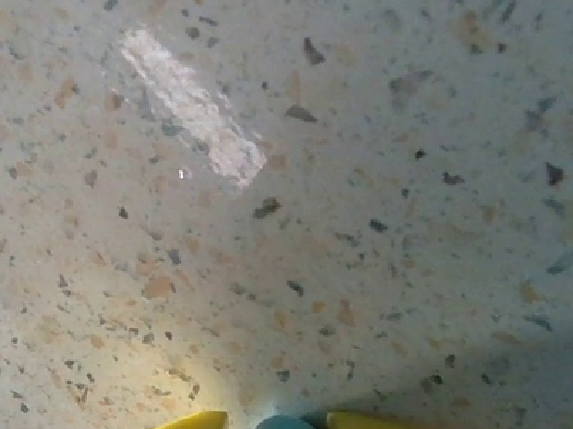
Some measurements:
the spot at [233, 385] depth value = 9 cm
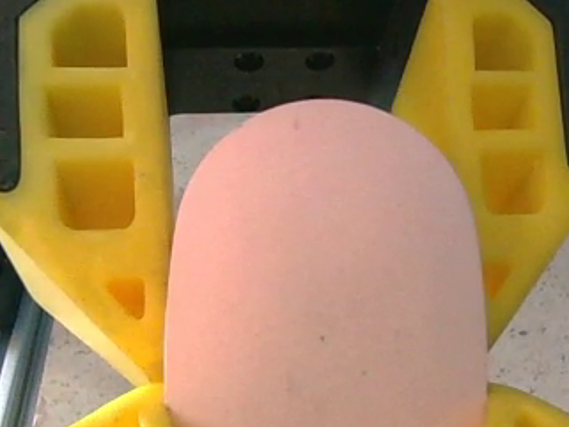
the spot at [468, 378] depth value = 8 cm
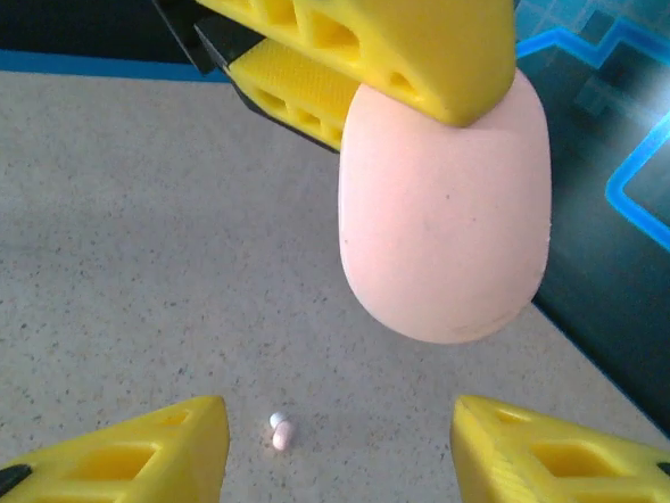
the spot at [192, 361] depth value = 34 cm
